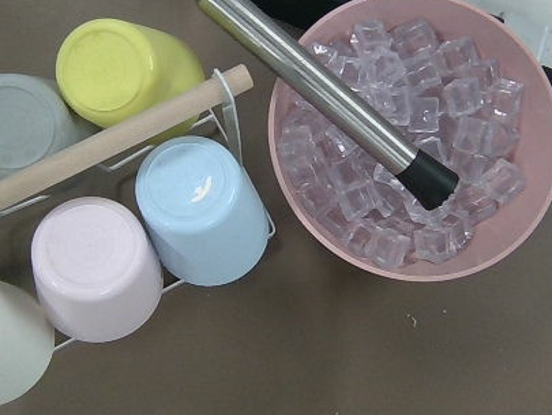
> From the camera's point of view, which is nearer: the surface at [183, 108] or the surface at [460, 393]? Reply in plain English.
When the surface at [183, 108] and the surface at [460, 393] are compared by distance to the camera, the closer is the surface at [183, 108].
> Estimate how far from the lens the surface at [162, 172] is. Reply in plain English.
The distance from the camera to the surface at [162, 172] is 33.8 centimeters.
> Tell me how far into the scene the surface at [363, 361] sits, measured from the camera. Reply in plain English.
Relative to the camera, the surface at [363, 361] sits at a depth of 47.9 centimeters.
